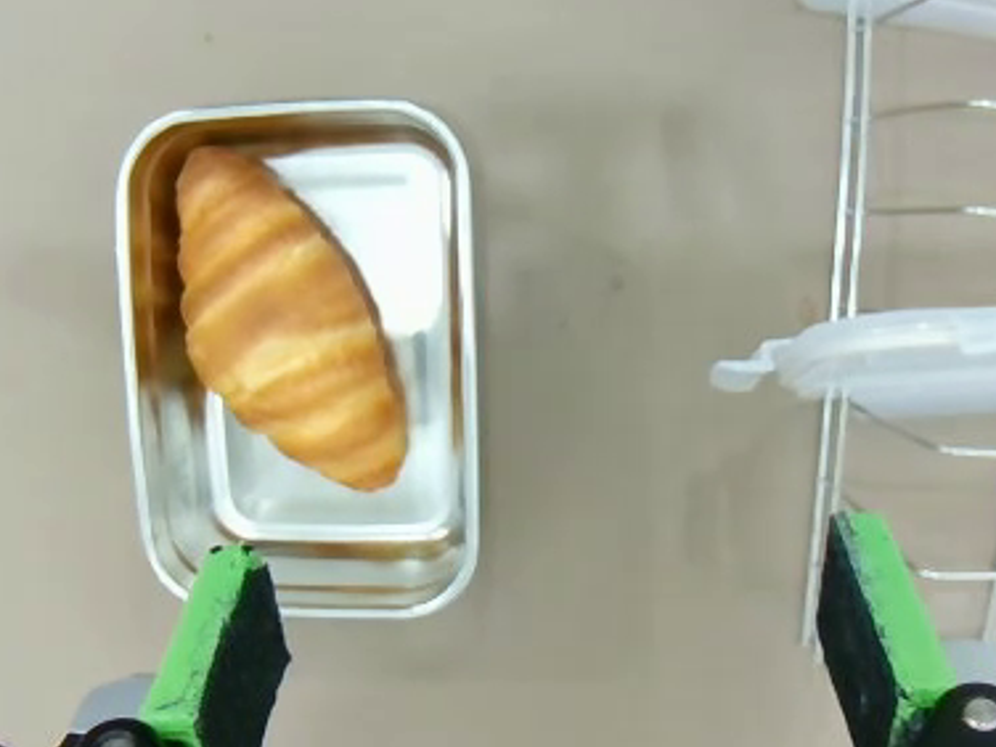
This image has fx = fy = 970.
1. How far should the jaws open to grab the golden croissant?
71 millimeters
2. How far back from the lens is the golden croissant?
335 millimeters
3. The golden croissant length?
132 millimeters
